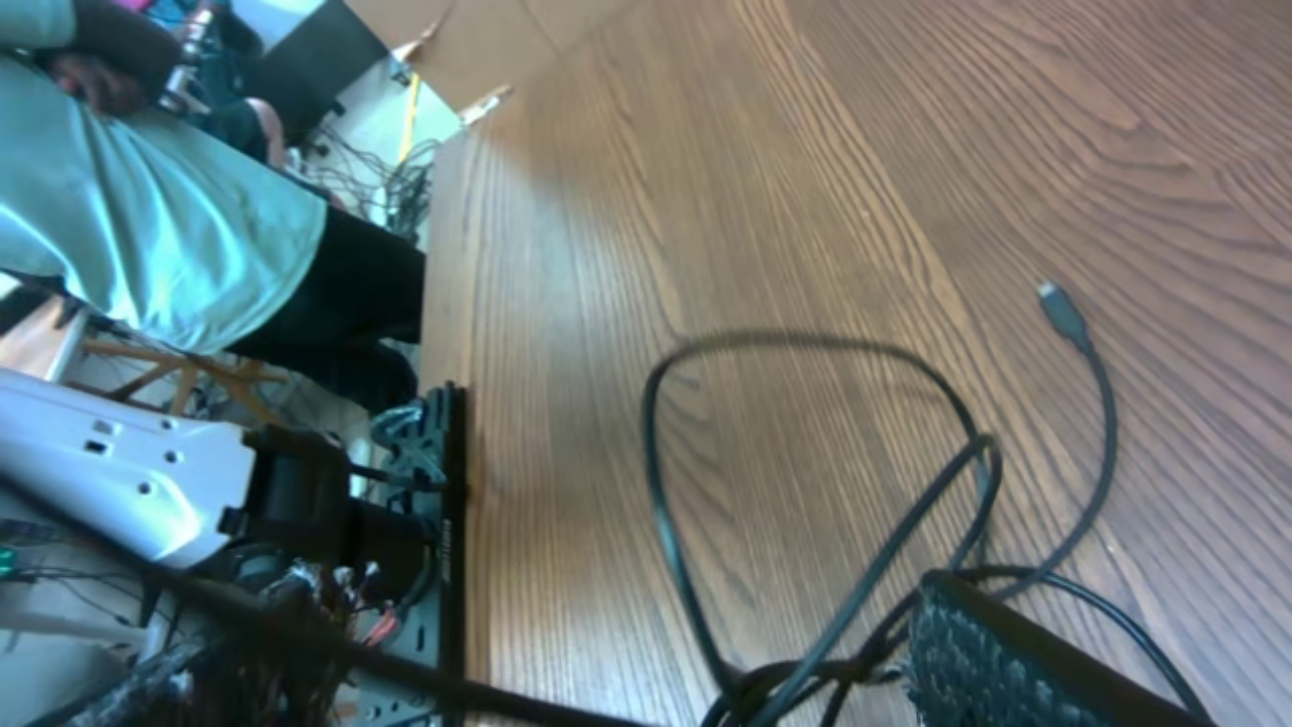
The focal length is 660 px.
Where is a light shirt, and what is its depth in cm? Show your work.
Pixel: (172, 231)
Edge pixels: (43, 276), (169, 118)
Apparent span = sqrt((169 - 43)**2 + (276 - 118)**2) = 202 px
Physical span ~ 28.0 cm
Distance = focal length * physical span / apparent span = 660 * 28.0 / 202 = 91.5 cm
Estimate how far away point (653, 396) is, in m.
0.446
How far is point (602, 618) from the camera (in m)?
0.387
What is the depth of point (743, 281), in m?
0.451
